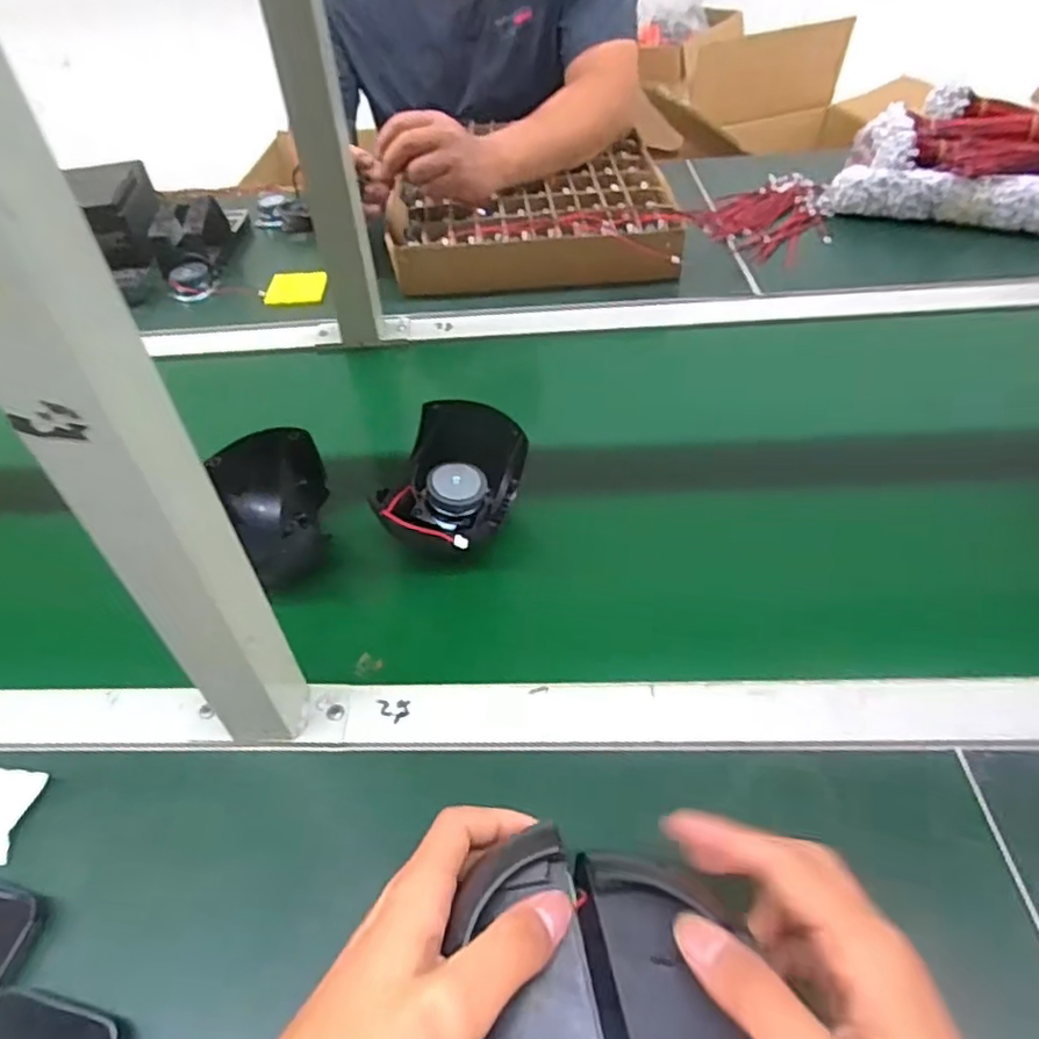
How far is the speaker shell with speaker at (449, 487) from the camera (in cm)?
51.1
